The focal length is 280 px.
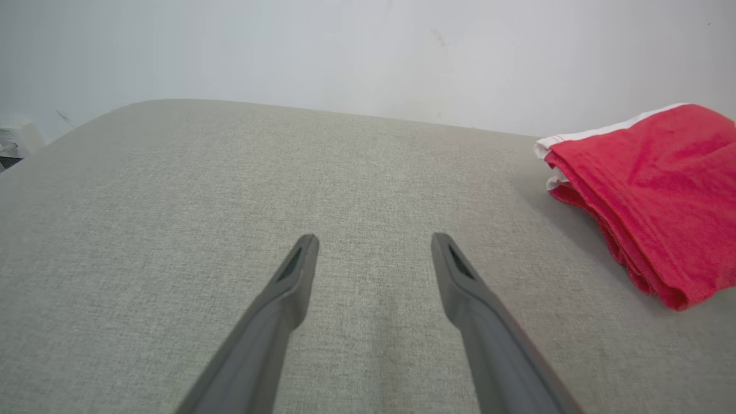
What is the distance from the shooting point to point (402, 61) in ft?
1.883

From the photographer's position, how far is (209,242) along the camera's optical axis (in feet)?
0.593

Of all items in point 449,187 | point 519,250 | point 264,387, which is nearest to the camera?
point 264,387

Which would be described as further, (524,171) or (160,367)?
(524,171)

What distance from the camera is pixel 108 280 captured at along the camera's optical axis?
0.157 meters

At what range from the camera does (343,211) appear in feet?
0.684

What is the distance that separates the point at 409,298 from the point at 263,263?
0.089m

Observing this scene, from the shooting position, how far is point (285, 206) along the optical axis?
0.210 meters

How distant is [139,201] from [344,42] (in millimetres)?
486

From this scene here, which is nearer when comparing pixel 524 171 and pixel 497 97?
pixel 524 171

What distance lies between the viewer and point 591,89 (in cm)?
59.8

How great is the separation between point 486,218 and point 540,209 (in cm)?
5.5

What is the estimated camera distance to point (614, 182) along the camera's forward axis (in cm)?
18.5

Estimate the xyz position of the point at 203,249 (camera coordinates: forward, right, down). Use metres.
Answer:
(0.176, -0.100, 0.031)

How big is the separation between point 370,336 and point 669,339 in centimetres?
17.9

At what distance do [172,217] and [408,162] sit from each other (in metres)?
0.197

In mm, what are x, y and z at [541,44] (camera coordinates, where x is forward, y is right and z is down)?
(547, 351, -307)

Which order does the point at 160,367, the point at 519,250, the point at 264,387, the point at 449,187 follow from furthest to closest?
1. the point at 449,187
2. the point at 519,250
3. the point at 160,367
4. the point at 264,387

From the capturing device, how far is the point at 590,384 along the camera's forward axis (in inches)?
5.37

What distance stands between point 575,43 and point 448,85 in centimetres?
25.7

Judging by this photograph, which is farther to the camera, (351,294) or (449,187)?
(449,187)

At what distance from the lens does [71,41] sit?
1.885ft

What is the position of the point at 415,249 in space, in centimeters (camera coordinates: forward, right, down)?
(18.7, 3.3, 3.3)
